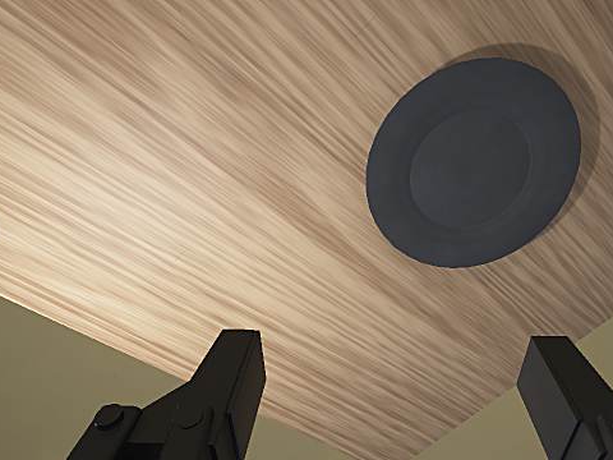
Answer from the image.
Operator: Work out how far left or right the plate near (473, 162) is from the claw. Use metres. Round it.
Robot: 0.11 metres right
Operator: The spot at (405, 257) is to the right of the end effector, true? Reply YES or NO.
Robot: YES
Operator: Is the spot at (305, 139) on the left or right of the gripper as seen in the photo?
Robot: Left
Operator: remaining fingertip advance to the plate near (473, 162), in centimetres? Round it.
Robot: 31 centimetres
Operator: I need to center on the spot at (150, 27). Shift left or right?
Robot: Left
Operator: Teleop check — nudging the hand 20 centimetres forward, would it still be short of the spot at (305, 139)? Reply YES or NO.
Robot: YES
